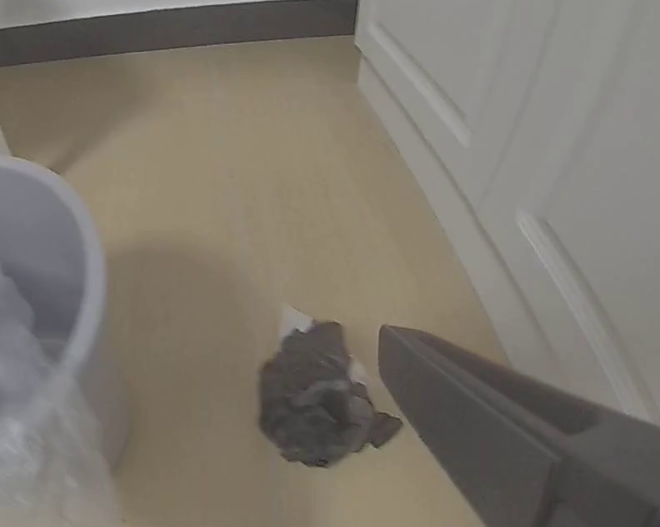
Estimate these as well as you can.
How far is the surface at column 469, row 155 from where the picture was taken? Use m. 0.478 metres from the camera.
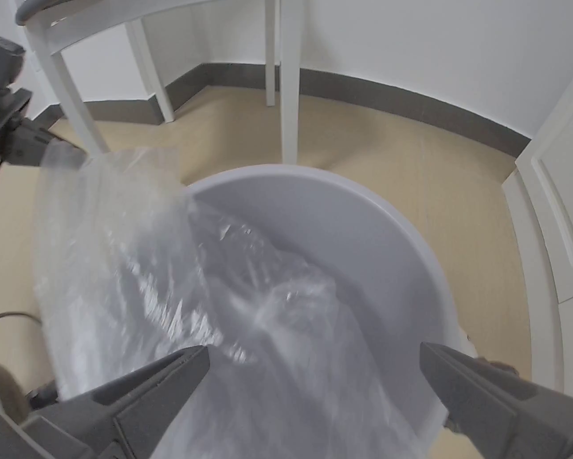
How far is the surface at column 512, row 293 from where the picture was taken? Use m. 0.330 metres from the camera.
